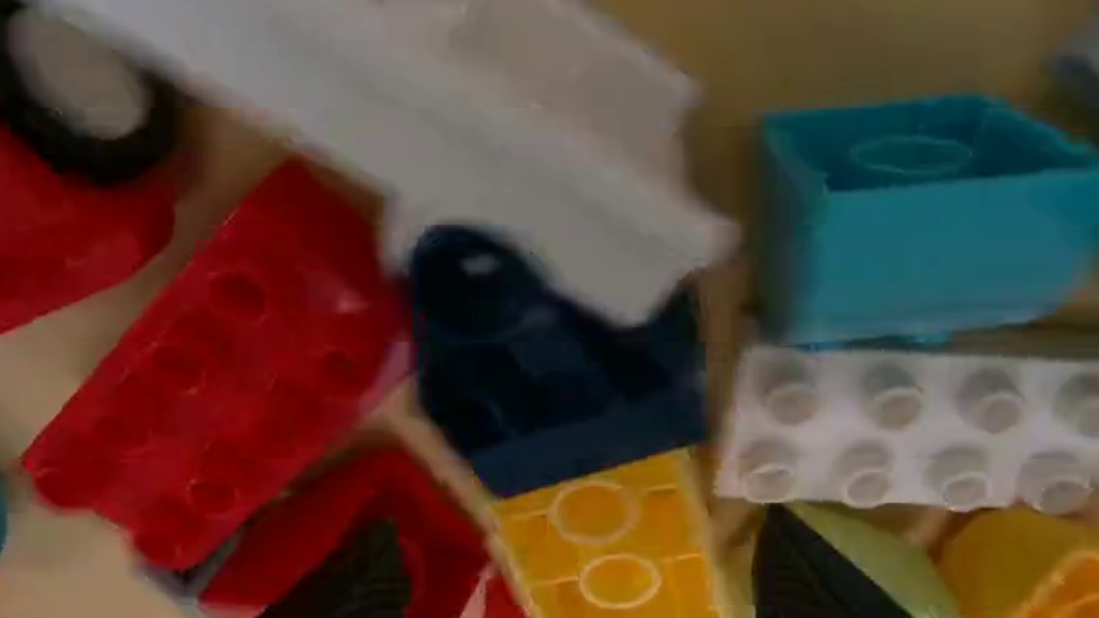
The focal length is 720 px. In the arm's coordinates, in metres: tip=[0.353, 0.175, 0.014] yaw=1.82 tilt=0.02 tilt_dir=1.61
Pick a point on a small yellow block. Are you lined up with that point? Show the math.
Small yellow block: at (604, 551)
Going straight down, the gripper lands at: (577, 486)
Error right in the image ≈ 0.005 m
Error up in the image ≈ -0.015 m
Image right, in the arm's axes = (cos(yaw), sin(yaw)) = (cos(1.82), sin(1.82)) = (-0.247, 0.969)
Image up, in the arm's axes = (-sin(yaw), cos(yaw)) = (-0.969, -0.247)
Move = error right · image right + error up · image up = 0.005 · (-0.247, 0.969) + (-0.015) · (-0.969, -0.247) = (0.013, 0.009) m
New position = tip + move = (0.353, 0.175) + (0.013, 0.009) = (0.366, 0.184) m
Distance to move = √(0.013² + 0.009²) = 0.016 m
Lined up (within 0.02 m)? 0.016 < 0.02, so yes
